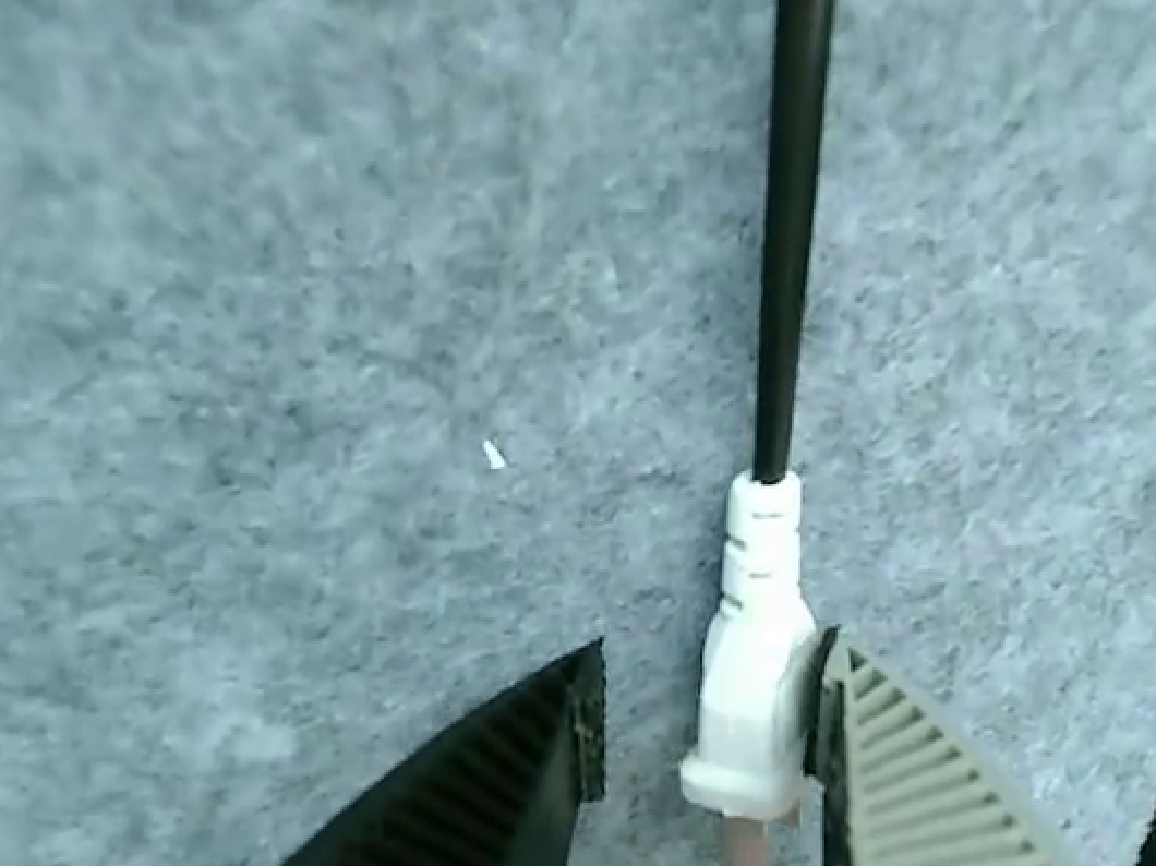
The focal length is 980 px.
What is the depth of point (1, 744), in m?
0.10
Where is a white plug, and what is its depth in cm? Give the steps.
Location: (742, 773)
Edges: (704, 669), (804, 679)
Span in pixels = √((804 − 704)² + (679 − 669)²) = 100 px
Real span ≈ 1.3 cm
Depth = focal length × real span / span in pixels = 980 × 1.3 / 100 = 12.7 cm
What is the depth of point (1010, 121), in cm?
10.5
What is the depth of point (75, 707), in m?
0.10
